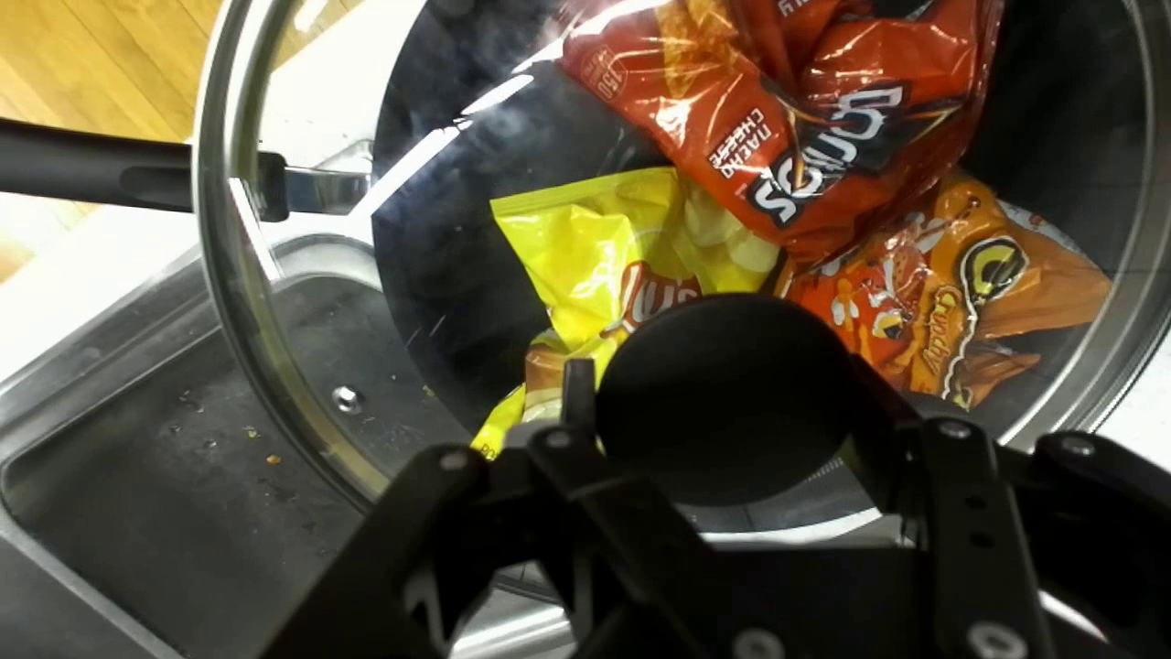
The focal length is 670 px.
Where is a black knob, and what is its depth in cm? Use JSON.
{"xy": [723, 394], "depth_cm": 14.8}
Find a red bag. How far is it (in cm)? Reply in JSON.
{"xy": [805, 120], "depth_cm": 22.6}
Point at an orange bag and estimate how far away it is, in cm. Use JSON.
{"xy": [942, 302], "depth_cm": 24.7}
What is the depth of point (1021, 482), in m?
0.118
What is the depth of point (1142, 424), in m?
0.332
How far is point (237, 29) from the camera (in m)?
0.168
